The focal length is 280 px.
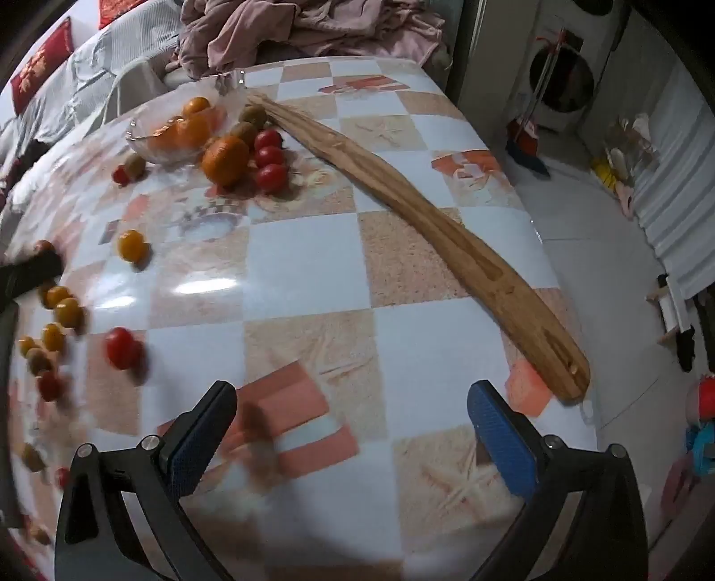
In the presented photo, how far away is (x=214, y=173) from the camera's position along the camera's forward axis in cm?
15.4

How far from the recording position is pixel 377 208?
16.1 centimetres

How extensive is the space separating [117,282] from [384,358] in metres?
0.185

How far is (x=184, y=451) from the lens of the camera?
0.210 feet

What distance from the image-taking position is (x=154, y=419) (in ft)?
0.356

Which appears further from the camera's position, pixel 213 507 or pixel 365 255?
pixel 365 255

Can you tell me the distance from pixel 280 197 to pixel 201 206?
0.197 ft

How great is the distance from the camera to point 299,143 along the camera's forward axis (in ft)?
0.626

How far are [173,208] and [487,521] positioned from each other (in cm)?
27.7

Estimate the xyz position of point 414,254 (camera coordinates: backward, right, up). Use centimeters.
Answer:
(-14.7, 3.5, 2.8)

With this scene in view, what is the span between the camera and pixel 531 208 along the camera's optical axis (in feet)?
3.099

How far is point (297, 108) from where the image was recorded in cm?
21.9

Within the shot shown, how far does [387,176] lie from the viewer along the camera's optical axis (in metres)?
0.158

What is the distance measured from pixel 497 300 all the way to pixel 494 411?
6.1 cm

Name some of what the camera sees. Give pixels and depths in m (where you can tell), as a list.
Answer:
- long wooden board (428, 233): 0.143 m
- pink blanket (290, 31)
- washing machine (563, 80)
- glass bowl (147, 143)
- red tomato (122, 349): 0.108 m
- yellow tomato (132, 245): 0.137 m

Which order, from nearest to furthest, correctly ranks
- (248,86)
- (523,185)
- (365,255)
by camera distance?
(365,255)
(248,86)
(523,185)

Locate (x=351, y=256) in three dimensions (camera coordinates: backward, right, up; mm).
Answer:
(-147, 1, 26)

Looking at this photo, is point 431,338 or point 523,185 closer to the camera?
point 431,338
